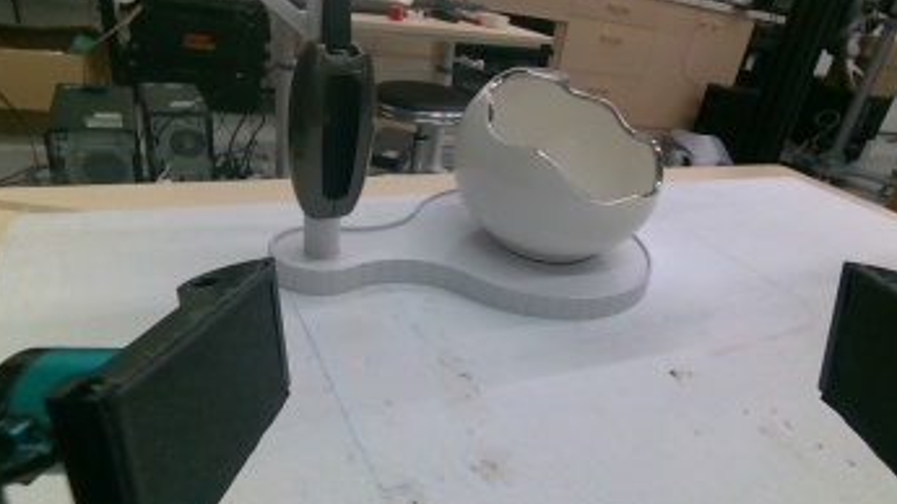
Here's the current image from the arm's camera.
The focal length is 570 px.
> Can you tell how far the eggshell bowl at (555,167) is from the camera?
Approx. 11.9 in.
> Would a 2.8 in slot accommodate the eggshell bowl at (555,167) widthwise? Yes or no?
No.
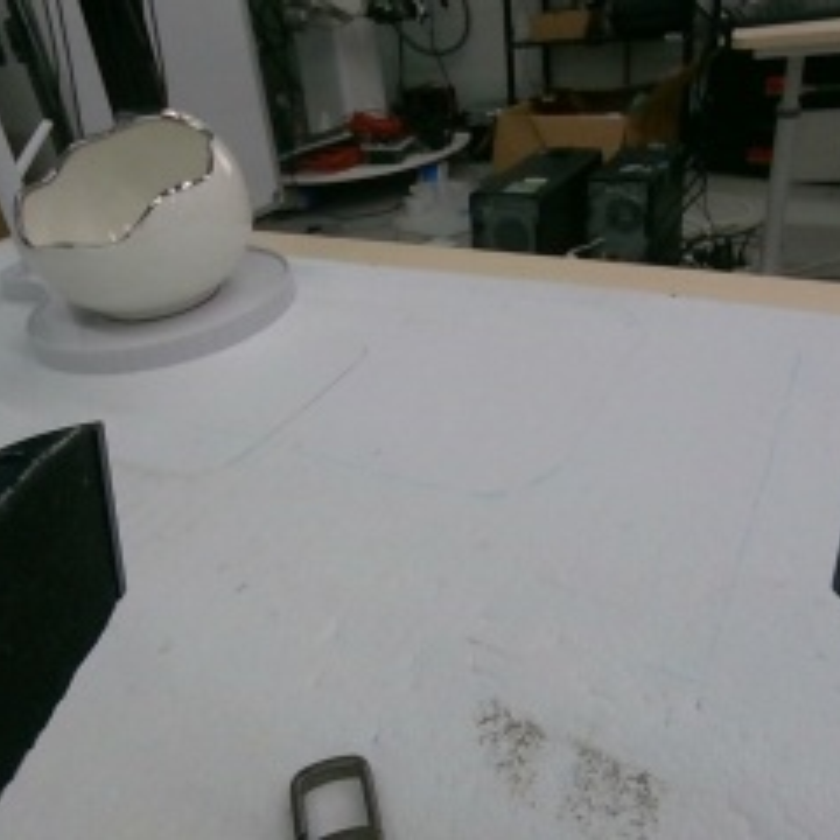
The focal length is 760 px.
> Can you tell how far the eggshell bowl at (124,267) is from the camera?
Approx. 16.1 in.
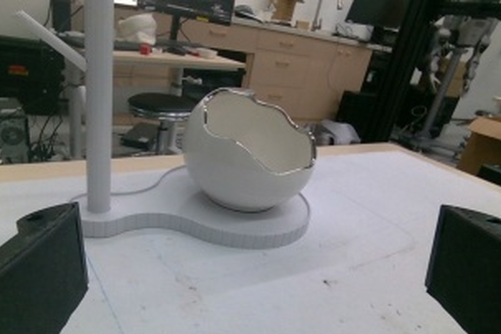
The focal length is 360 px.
> Can you tell how far the eggshell bowl at (267,171) is from the camera?
Approx. 12.1 in.
